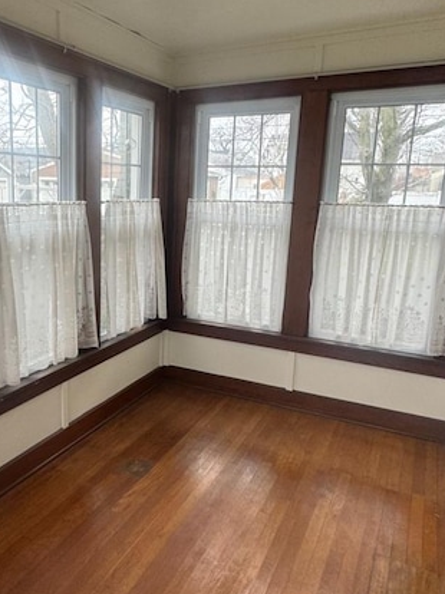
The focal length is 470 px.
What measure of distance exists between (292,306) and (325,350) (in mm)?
374

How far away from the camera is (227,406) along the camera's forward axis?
3548 millimetres

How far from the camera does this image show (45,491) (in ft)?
7.65

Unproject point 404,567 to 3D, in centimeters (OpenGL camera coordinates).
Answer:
(73, -114, -217)

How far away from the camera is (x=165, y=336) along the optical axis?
3837 millimetres

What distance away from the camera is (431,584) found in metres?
2.10

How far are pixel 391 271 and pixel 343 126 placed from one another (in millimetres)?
983

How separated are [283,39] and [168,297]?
2.00 metres

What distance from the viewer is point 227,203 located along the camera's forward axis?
3.48 meters

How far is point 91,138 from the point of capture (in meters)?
2.60

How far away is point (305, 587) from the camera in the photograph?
1977 millimetres

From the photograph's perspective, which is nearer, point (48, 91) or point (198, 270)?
point (48, 91)

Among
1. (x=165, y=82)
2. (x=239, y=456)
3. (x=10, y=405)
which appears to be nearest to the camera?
(x=10, y=405)

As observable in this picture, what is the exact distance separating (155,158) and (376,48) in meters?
1.55

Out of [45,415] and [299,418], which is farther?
[299,418]

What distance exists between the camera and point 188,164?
11.6 feet

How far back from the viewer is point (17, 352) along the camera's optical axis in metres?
2.22

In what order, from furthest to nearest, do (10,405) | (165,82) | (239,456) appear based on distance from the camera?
1. (165,82)
2. (239,456)
3. (10,405)

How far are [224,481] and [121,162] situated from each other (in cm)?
208

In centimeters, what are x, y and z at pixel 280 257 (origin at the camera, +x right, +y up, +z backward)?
(37, 29, -344)

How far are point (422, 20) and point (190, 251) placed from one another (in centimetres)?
200

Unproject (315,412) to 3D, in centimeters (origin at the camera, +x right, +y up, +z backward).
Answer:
(61, -82, -352)

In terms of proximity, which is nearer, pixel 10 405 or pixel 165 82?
pixel 10 405
